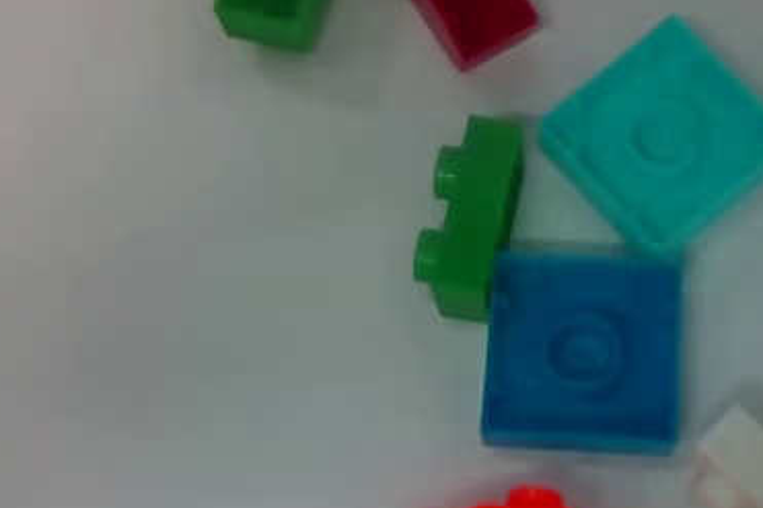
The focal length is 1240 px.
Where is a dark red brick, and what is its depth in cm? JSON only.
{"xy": [474, 1], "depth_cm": 23.0}
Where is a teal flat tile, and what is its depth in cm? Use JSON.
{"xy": [669, 132], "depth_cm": 21.9}
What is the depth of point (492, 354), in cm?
20.6
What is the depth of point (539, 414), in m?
0.203
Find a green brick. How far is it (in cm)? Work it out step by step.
Pixel: (471, 216)
Edge pixels: (444, 314), (493, 117)
Size in pixels = sqrt((493 - 444)^2 + (314 - 117)^2) = 203 px
Actual size: about 3.5 cm
Depth = focal length * actual size / size in pixels = 1240 * 3.5 / 203 = 21.4 cm
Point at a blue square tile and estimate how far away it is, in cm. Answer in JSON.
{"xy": [587, 346], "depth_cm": 20.7}
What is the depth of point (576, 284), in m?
0.209
